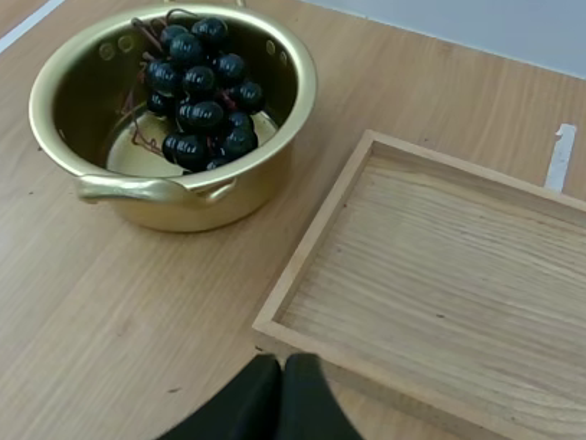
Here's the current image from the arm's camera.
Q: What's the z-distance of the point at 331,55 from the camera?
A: 46 centimeters.
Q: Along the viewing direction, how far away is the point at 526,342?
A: 29 centimeters.
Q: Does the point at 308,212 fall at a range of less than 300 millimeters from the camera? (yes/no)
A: No.
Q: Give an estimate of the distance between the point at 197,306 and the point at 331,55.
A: 24 centimeters.
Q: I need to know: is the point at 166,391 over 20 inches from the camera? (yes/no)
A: No.
